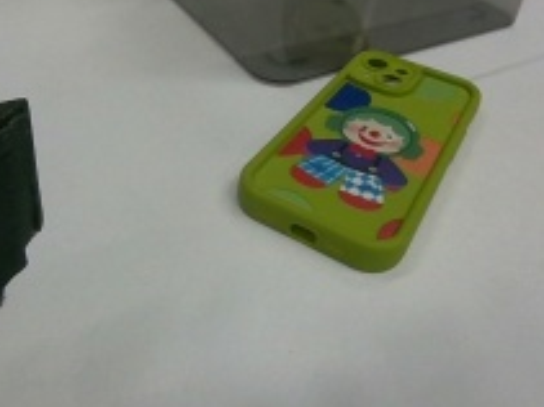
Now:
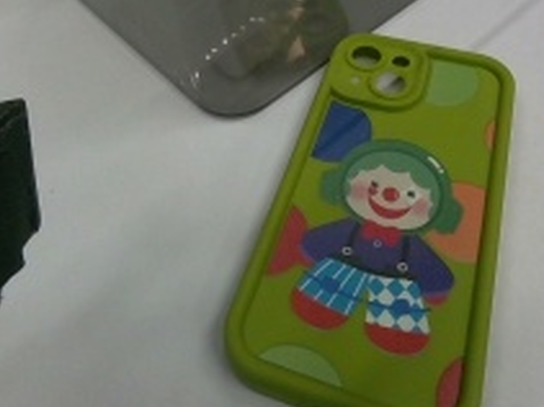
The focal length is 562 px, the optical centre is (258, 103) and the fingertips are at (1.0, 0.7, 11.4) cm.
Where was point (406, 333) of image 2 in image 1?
[366, 200]
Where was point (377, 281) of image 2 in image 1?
[353, 172]
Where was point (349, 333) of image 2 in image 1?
[326, 192]
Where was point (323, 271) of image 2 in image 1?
[317, 161]
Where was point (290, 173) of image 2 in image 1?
[306, 110]
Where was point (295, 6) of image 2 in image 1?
[334, 31]
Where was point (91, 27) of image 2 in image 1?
[180, 24]
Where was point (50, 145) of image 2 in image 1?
[133, 78]
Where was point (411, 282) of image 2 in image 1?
[377, 177]
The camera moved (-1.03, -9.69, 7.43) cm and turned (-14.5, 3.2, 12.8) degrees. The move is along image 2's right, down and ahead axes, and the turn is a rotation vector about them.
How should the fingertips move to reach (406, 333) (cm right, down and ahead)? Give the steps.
Match in image 1: (366, 200)
Lens distortion: small
Without the rotation = (366, 200) rotated by (14.5, -3.2, -12.8) degrees = (336, 35)
Disparity in y = 35 - 333 = -298 px
Pixels from centre = 35 - 103 = -68 px
Depth = (focal length * move down - pixels from centre * move ahead) / disparity = (562 * (-9.69) - (-68) * 7.43) / (-298) = (-5445.78 - (-505.24)) / (-298) = -4940.54 / (-298) = 16.6 cm
Right of the camera = (x - centre x) * depth / focal length = (406 - 258) * 16.6 / 562 = 4.4 cm
Down from the camera = (y - centre y) * depth / focal length = (333 - 103) * 16.6 / 562 = 6.8 cm
From the fingertips = (right, down, depth) - fingertips = (4.4, 6.8, 16.6) - (1.0, 0.7, 11.4) = (3.4, 6.1, 5.2) cm
Is that point where the fingertips would close? no
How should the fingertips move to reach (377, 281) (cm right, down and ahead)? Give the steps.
Match in image 1: (353, 172)
Lens distortion: small
Without the rotation = (353, 172) rotated by (14.5, -3.2, -12.8) degrees = (318, 11)
Disparity in y = 11 - 281 = -270 px
Pixels from centre = 11 - 103 = -92 px
Depth = (focal length * move down - pixels from centre * move ahead) / disparity = (562 * (-9.69) - (-92) * 7.43) / (-270) = (-5445.78 - (-683.56)) / (-270) = -4762.22 / (-270) = 17.6 cm
Right of the camera = (x - centre x) * depth / focal length = (377 - 258) * 17.6 / 562 = 3.7 cm
Down from the camera = (y - centre y) * depth / focal length = (281 - 103) * 17.6 / 562 = 5.6 cm
From the fingertips = (right, down, depth) - fingertips = (3.7, 5.6, 17.6) - (1.0, 0.7, 11.4) = (2.7, 4.9, 6.2) cm
Is that point where the fingertips would close? no
